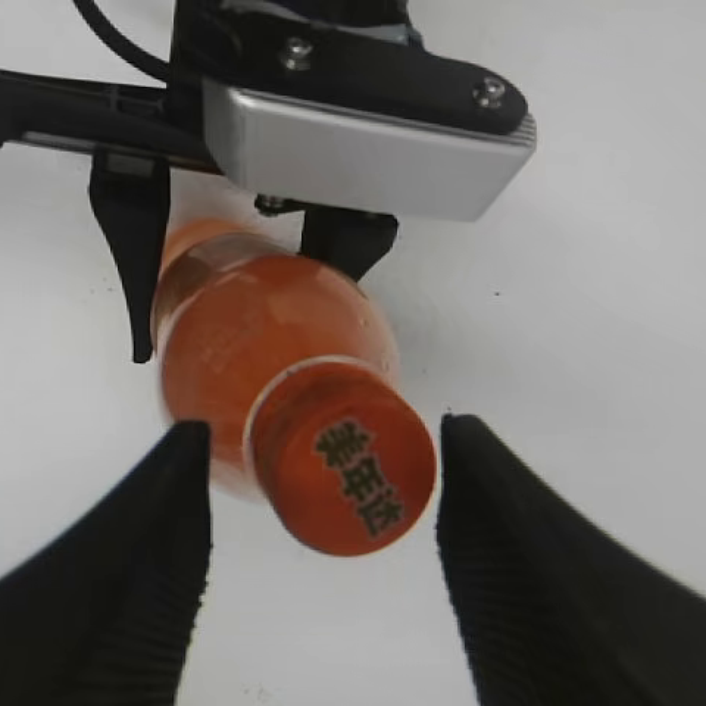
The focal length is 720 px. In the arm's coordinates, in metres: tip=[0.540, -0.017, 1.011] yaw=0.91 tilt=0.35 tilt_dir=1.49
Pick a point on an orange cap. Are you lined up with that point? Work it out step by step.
Orange cap: pixel (341, 449)
Going straight down, the gripper lands at: (330, 477)
Offset right in the picture ≈ 0.000 m
Offset up in the picture ≈ 0.009 m
Picture right, in the arm's axes = (cos(yaw), sin(yaw)) = (cos(0.91), sin(0.91)) = (0.614, 0.790)
Picture up, in the arm's axes = (-sin(yaw), cos(yaw)) = (-0.790, 0.614)
Move = offset right · picture right + offset up · picture up = 0.000 · (0.614, 0.790) + 0.009 · (-0.790, 0.614) = (-0.007, 0.006) m
New position = tip + move = (0.540, -0.017) + (-0.007, 0.006) = (0.533, -0.011) m
Distance to move = √((-0.007)² + 0.006²) = 0.009 m
Lined up (within 0.02 m)? 0.009 < 0.02, so yes
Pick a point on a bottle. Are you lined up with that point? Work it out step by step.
Bottle: pixel (277, 353)
Going straight down, the gripper lands at: (330, 477)
Offset right in the picture ≈ -0.004 m
Offset up in the picture ≈ 0.016 m
Picture right, in the arm's axes = (cos(yaw), sin(yaw)) = (cos(0.91), sin(0.91)) = (0.614, 0.790)
Picture up, in the arm's axes = (-sin(yaw), cos(yaw)) = (-0.790, 0.614)
Move = offset right · picture right + offset up · picture up = -0.004 · (0.614, 0.790) + 0.016 · (-0.790, 0.614) = (-0.015, 0.007) m
New position = tip + move = (0.540, -0.017) + (-0.015, 0.007) = (0.525, -0.010) m
Distance to move = √((-0.015)² + 0.007²) = 0.017 m
Lined up (within 0.02 m)? 0.017 < 0.02, so yes
